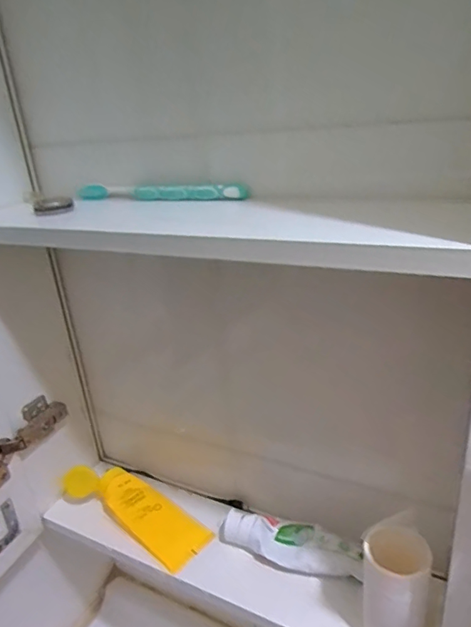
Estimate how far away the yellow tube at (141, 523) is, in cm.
55.2
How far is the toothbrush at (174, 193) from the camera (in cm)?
43.8
